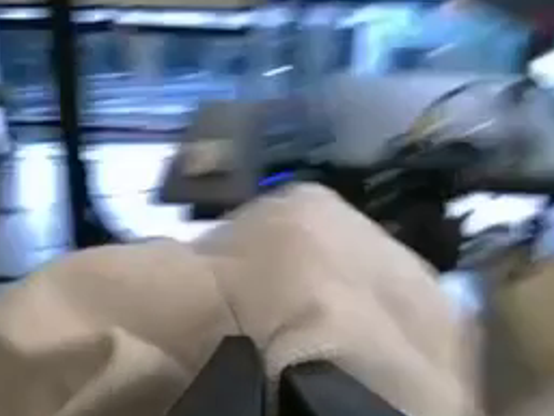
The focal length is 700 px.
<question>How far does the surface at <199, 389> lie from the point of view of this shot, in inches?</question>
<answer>~3 in.</answer>
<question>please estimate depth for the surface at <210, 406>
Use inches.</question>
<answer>~3 in.</answer>
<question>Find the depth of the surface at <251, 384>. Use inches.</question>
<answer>~3 in.</answer>
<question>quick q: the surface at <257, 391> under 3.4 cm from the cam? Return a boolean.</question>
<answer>False</answer>
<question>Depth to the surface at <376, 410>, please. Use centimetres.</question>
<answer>~8 cm.</answer>
